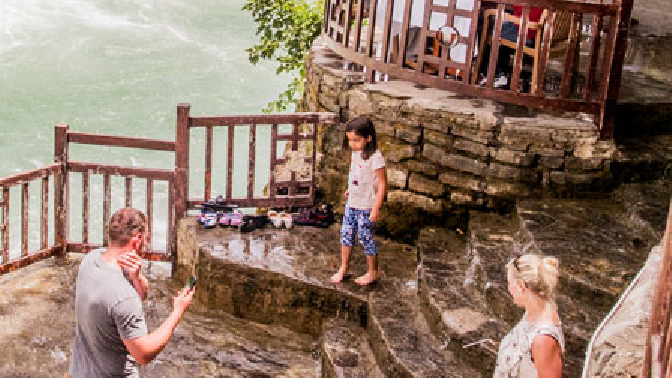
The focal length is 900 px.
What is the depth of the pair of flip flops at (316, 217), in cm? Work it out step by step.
Endpoints: (292, 219), (335, 215)
Physical size ≈ 35.5 cm
Size in the image = sqrt((335 - 292)^2 + (219 - 215)^2) = 43 px
Depth = focal length * physical size / size in the image = 900 * 35.5 / 43 = 743.0 cm
